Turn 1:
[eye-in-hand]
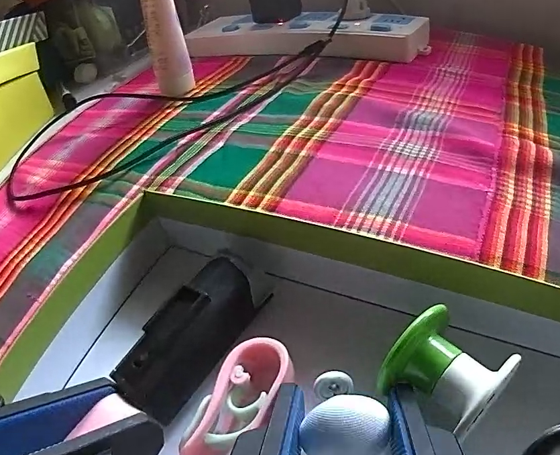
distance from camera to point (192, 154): 261 mm.
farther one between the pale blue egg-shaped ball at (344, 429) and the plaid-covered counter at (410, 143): The plaid-covered counter.
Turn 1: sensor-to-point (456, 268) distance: 118 mm.
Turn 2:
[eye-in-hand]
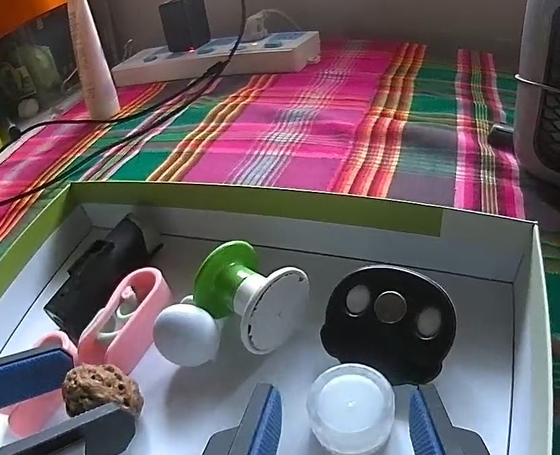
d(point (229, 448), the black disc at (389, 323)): 67 mm.
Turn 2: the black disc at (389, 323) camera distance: 127 mm.
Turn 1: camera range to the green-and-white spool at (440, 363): 99 mm.
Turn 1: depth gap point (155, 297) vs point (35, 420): 73 mm.
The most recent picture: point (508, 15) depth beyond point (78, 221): 176 mm.
